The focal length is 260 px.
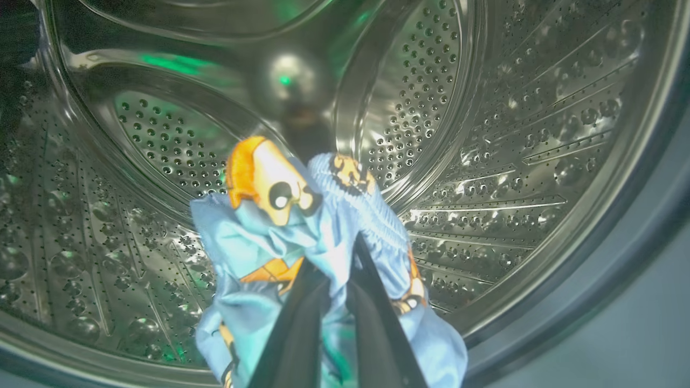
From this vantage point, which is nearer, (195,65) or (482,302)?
(482,302)

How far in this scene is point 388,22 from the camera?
12.32 inches

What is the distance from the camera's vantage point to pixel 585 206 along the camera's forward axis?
0.451 ft

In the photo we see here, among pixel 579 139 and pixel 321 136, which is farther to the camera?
pixel 321 136

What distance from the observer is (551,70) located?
0.851 ft

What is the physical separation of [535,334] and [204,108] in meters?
0.392

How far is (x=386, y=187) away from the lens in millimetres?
438

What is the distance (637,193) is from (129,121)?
469 millimetres

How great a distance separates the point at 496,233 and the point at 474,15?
27.1 centimetres

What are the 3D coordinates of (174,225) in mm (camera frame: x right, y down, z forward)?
(-240, 26, 372)

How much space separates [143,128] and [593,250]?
45.7cm

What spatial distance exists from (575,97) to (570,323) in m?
0.219

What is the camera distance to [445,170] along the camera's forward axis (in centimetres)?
41.2

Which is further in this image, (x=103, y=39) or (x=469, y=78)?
(x=469, y=78)

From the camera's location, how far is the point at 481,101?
0.358 meters

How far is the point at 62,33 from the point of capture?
0.260 m

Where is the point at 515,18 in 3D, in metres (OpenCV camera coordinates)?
(0.194, -0.214, 0.286)

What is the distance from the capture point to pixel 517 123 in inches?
12.03

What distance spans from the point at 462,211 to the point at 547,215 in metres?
0.110

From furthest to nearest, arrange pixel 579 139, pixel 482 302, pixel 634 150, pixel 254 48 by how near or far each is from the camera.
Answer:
pixel 254 48, pixel 579 139, pixel 482 302, pixel 634 150

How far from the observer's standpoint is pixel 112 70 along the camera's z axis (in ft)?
0.952

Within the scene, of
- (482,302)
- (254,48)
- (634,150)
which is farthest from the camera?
(254,48)

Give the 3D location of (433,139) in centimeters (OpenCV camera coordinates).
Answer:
(13.9, -10.6, 41.1)
